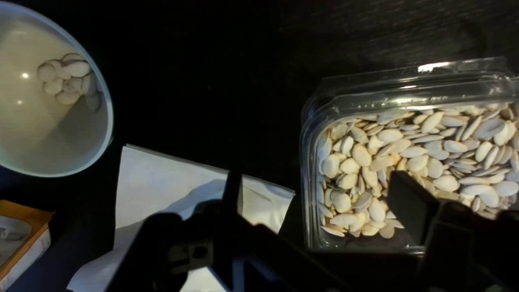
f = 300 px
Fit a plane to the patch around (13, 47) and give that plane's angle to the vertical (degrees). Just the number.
29
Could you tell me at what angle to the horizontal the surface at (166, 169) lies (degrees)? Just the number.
1
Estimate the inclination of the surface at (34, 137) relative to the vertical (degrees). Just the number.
23
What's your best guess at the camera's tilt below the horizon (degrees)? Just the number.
65
